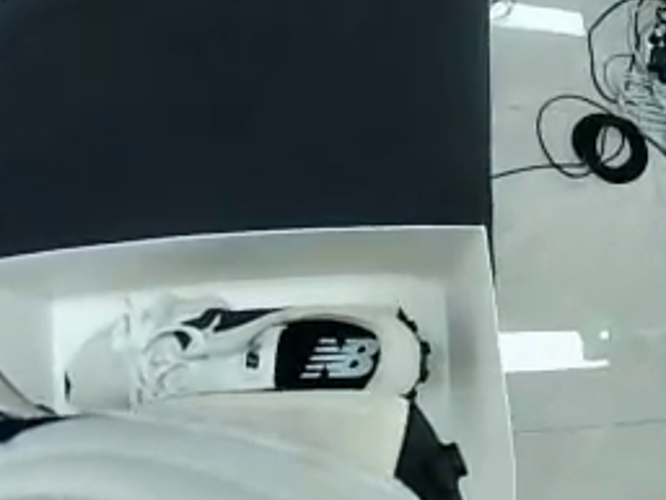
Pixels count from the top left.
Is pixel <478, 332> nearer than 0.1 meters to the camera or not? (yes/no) no
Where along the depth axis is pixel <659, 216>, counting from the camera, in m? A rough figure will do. Pixel <659, 216> has a depth from the camera of 1.22 meters.
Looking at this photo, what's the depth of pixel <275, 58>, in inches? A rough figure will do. Pixel <275, 58> lies at roughly 20 inches from the camera.
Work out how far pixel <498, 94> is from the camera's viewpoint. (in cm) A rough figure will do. The estimated depth of pixel <498, 94> from the camera is 132 centimeters.
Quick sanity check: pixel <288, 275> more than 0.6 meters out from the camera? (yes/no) no
